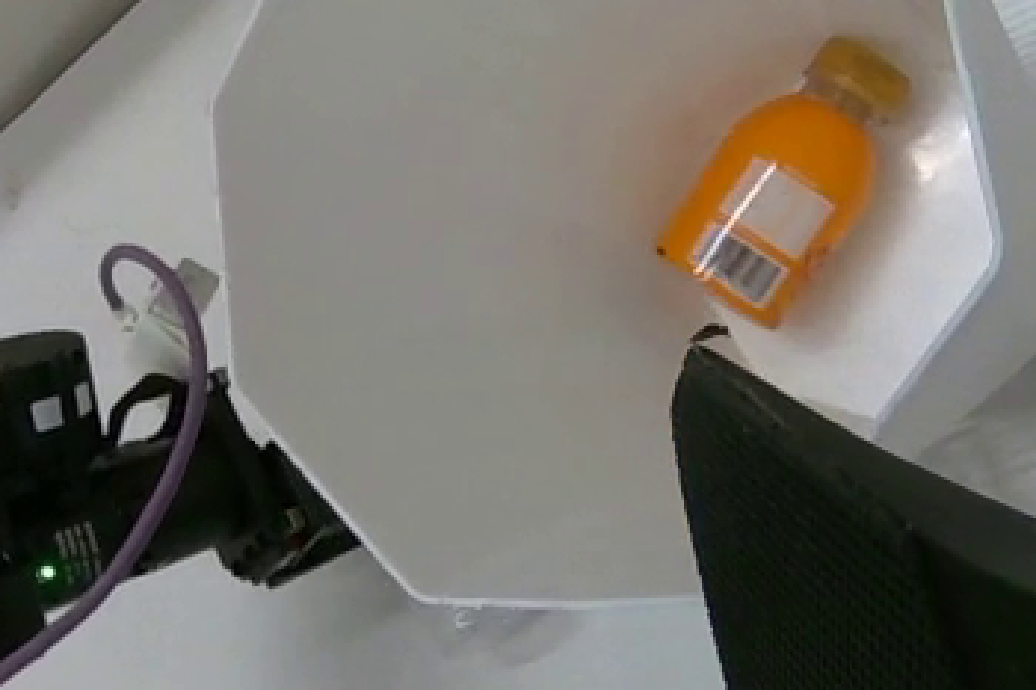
> What width must the gripper clear to close on the orange bottle (millimetres)? Just the number.
62
> What is the length of the orange bottle at its widest or tallest, whichever is longer (millimetres)? Just the number.
113
